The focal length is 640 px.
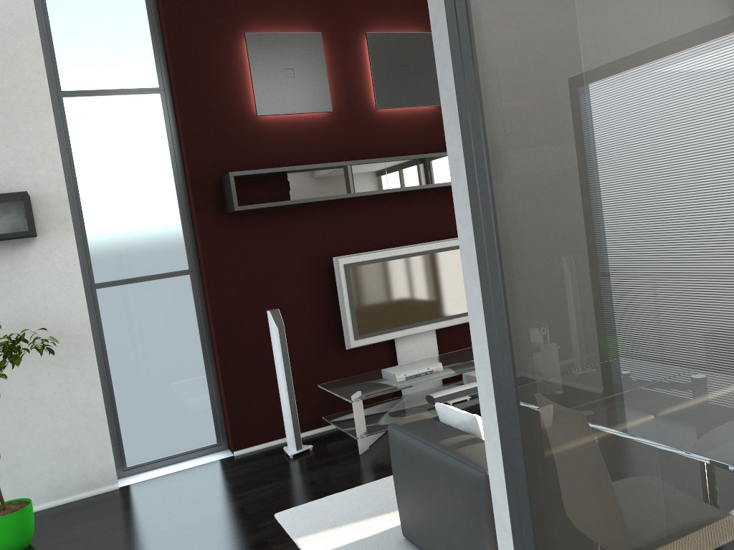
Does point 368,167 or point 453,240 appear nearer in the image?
point 368,167

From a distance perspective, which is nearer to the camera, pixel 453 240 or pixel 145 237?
pixel 145 237

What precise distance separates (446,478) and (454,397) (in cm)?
253

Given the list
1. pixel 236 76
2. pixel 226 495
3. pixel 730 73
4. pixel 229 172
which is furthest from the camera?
pixel 236 76

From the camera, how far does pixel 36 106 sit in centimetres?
463

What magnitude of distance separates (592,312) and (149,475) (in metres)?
4.90

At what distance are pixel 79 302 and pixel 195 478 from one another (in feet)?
5.22

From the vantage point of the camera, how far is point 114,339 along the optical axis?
5063mm

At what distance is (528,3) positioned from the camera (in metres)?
0.89

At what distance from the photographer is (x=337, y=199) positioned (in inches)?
212

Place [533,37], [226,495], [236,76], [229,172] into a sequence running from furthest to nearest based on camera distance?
[236,76]
[229,172]
[226,495]
[533,37]

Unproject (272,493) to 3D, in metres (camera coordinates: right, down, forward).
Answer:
(-0.65, 1.50, 4.37)

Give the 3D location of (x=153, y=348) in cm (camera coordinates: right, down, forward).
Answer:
(-174, 60, 519)

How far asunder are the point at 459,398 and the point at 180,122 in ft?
10.6

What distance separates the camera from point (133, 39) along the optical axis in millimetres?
5098

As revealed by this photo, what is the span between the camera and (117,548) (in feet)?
12.7

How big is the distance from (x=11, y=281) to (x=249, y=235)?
1.77 m

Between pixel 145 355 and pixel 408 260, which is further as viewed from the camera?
pixel 408 260

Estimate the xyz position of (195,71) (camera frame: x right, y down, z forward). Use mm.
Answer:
(-1375, -1628, 5092)

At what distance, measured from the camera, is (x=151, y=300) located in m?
5.18

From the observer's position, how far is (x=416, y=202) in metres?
5.95

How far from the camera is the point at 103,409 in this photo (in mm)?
4838

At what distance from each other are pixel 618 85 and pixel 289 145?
4832 millimetres
